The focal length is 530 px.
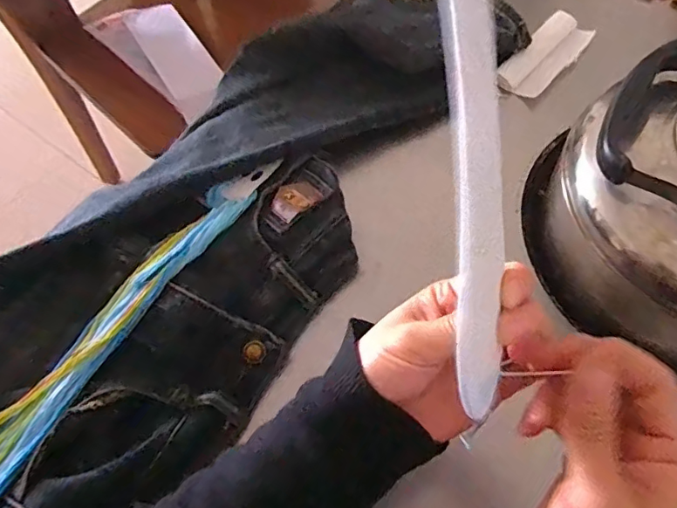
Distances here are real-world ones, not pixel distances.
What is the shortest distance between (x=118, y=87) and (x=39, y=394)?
0.964 meters

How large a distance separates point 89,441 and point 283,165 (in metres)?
0.254

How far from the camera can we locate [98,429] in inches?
15.07

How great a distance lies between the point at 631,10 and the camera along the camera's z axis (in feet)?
1.907

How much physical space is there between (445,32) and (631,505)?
178 millimetres

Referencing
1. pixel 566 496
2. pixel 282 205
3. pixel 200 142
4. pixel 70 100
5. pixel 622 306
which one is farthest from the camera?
pixel 70 100

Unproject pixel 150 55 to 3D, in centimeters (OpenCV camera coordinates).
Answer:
(-32.3, -35.1, 96.4)

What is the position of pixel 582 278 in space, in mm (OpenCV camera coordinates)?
(194, 19, 400)

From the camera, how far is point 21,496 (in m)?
0.371

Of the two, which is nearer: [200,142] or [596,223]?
[596,223]

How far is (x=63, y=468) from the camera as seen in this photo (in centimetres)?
37.5

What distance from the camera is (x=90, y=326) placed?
430 millimetres

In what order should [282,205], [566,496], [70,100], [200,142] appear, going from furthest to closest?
1. [70,100]
2. [200,142]
3. [282,205]
4. [566,496]

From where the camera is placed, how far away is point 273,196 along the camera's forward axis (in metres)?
0.461

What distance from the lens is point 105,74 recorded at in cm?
119.5

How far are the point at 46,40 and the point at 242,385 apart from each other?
1.019 meters

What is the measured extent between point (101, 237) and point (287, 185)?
15.6cm

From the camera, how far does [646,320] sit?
0.375m

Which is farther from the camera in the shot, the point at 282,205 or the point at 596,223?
the point at 282,205

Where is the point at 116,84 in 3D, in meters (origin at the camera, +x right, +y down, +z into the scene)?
(-0.473, -0.373, 1.207)

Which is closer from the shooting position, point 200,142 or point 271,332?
point 271,332

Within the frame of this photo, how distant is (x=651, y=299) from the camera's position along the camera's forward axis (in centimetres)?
37.3

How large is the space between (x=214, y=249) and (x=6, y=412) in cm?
17.6
